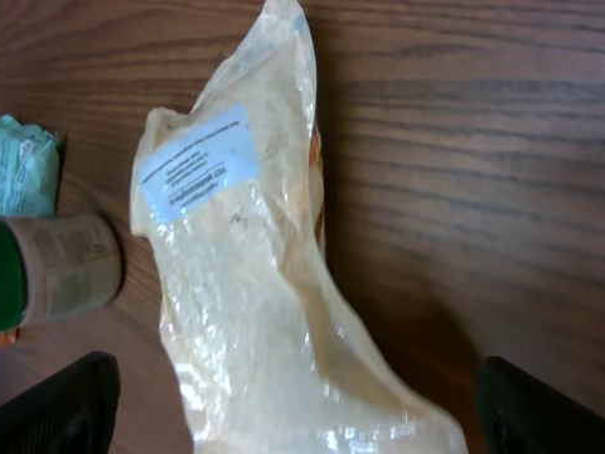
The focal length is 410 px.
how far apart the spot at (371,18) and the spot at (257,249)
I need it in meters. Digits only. 0.107
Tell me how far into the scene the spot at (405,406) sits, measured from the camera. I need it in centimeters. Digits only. 15.7
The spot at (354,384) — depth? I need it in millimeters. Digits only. 160
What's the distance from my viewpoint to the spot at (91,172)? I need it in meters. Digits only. 0.284
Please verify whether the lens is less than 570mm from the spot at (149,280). Yes.
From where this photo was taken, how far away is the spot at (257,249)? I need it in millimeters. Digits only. 170
